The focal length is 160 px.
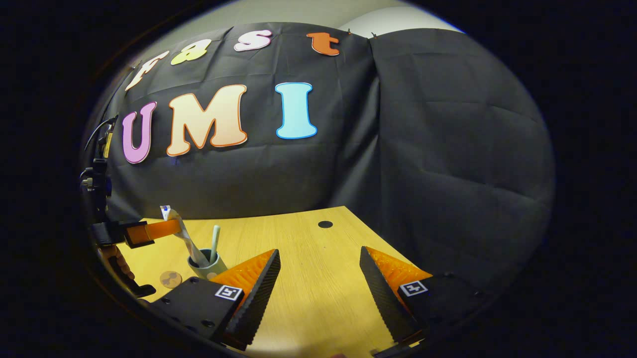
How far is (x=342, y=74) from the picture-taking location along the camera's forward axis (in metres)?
0.603

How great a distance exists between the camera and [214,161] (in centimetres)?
54.4

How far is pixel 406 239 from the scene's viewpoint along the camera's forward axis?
2.079 feet

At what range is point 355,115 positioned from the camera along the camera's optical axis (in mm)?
687

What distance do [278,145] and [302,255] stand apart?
0.473m

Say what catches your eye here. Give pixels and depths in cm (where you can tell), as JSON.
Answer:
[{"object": "wooden counter", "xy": [308, 278], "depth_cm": 30.9}, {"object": "toothbrush", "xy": [214, 243], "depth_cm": 24.9}, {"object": "little round coaster", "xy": [170, 279]}, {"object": "cup", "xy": [207, 271], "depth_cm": 19.3}, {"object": "toothpaste", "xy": [185, 238]}]

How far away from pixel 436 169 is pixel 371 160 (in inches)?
13.26

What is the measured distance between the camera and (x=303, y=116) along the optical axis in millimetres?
625

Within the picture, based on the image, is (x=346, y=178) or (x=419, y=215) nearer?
(x=419, y=215)

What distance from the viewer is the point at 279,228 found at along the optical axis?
532 millimetres

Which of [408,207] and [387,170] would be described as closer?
[408,207]

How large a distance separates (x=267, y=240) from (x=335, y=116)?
624 mm

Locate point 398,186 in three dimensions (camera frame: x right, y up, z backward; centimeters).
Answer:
(36.4, -1.8, -67.0)

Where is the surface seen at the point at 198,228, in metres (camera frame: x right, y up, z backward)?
(-0.469, -0.202, -0.465)

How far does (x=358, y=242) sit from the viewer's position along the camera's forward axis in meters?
0.447

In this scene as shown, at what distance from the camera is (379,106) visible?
68.9 centimetres

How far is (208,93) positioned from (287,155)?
0.504m

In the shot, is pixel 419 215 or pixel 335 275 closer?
pixel 335 275
